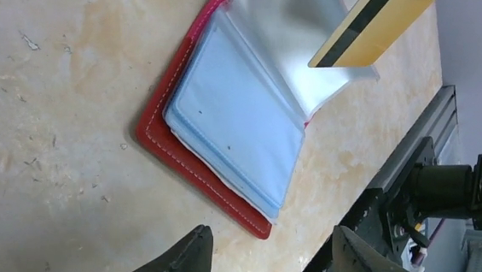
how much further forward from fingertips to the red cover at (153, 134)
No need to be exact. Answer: Around 0.03m
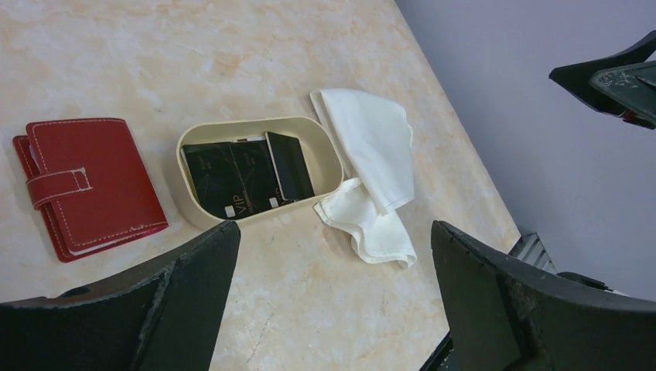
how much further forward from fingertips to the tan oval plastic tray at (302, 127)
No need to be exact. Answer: Around 0.24m
